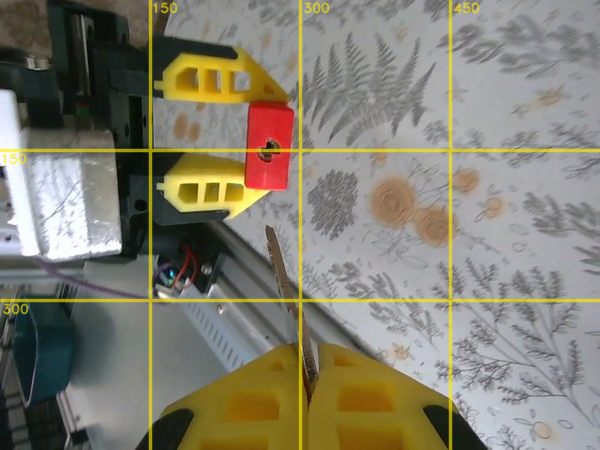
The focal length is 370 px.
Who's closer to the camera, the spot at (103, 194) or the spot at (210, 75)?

spot at (103, 194)

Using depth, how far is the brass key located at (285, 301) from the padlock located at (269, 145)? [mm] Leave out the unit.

98

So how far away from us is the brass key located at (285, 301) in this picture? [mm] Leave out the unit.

90

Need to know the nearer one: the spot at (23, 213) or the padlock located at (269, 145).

spot at (23, 213)

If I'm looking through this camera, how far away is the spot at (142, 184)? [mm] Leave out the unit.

172

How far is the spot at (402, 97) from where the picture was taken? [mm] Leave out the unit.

295

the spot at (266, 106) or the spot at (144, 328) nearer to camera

spot at (266, 106)

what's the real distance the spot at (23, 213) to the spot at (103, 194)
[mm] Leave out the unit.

21

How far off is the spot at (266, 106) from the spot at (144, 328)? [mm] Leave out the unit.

496

